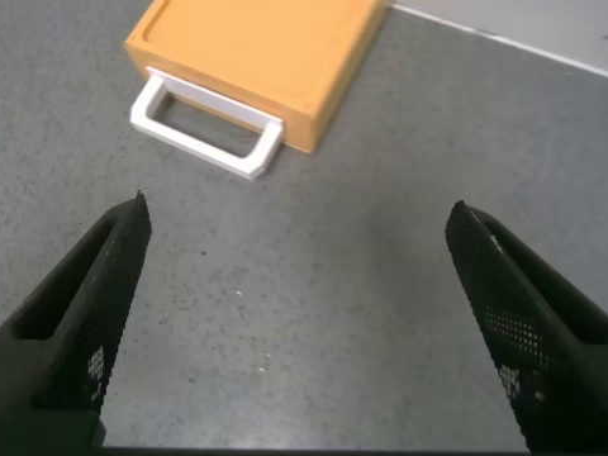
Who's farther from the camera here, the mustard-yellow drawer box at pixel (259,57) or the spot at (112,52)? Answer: The spot at (112,52)
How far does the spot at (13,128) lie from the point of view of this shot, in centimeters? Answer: 43.4 cm
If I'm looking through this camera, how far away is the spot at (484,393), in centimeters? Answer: 35.6 cm
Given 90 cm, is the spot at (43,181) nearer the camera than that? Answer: Yes
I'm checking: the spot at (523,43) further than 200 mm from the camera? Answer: Yes
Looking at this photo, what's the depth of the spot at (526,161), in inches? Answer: 16.4 in
